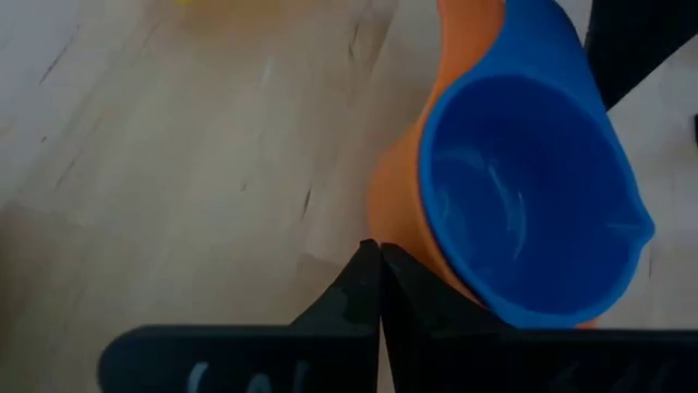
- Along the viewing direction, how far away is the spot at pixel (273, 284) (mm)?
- 128 mm
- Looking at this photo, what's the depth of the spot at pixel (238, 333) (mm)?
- 34 mm
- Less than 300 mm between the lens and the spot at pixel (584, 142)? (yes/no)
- Yes
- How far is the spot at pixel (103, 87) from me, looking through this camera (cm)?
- 12.5 cm
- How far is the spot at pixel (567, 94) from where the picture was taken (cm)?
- 11.7 cm
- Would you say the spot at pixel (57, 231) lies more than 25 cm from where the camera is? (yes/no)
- No
